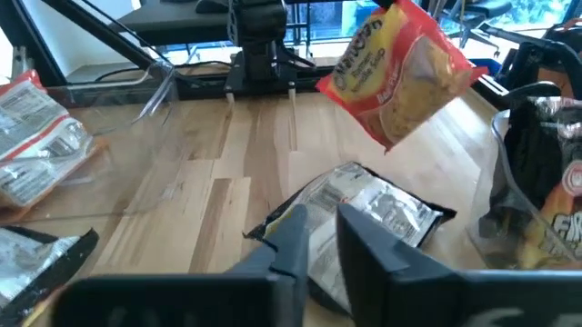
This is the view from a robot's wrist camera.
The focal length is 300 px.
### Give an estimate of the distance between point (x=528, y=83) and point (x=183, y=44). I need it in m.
Approx. 1.830 meters

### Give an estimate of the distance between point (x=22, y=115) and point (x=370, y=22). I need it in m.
Approx. 0.387 meters

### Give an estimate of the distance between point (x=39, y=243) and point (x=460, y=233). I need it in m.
Approx. 0.382 meters

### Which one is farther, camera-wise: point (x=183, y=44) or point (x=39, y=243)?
Point (x=183, y=44)

